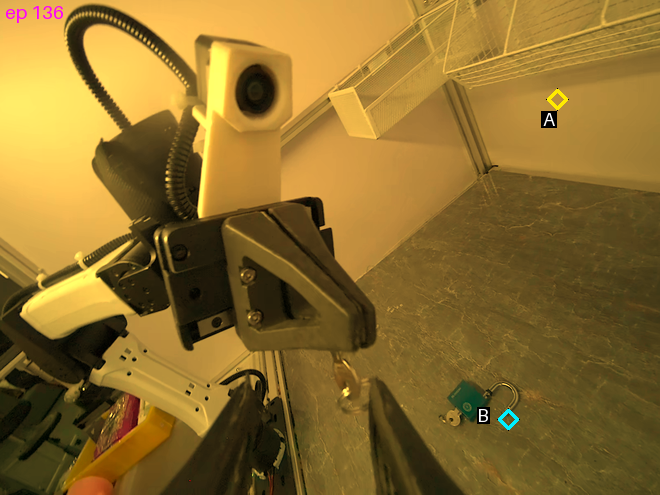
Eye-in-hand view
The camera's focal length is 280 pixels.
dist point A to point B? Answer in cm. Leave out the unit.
53.0

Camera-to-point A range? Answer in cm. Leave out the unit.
54.1

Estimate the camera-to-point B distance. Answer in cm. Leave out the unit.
37.2

